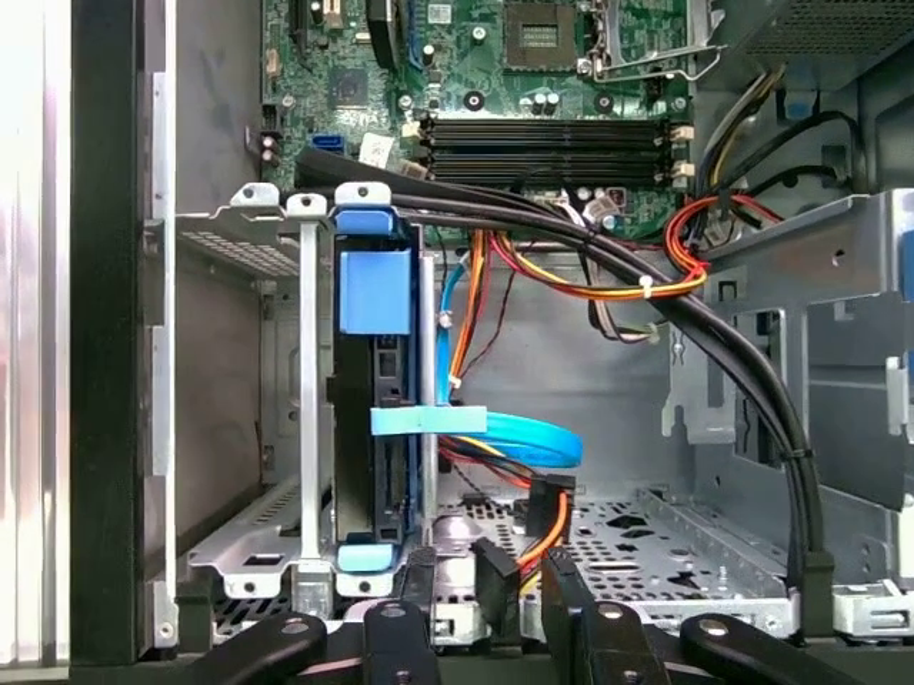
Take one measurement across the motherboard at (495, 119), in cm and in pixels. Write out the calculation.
Actual span ≈ 24.3 cm
Opposite edges: (263, 119), (687, 119)
Apparent span = 687 − 263 = 424 px
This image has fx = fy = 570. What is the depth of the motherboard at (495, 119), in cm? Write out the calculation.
Depth = focal length × actual span / apparent span = 570 × 24.3 / 424 = 32.7 cm
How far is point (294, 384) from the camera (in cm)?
33.3
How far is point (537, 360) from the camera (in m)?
0.341
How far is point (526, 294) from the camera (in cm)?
34.2
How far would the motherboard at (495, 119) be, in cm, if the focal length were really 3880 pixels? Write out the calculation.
Depth = focal length × actual span / apparent span = 3880 × 24.3 / 424 = 222.4 cm
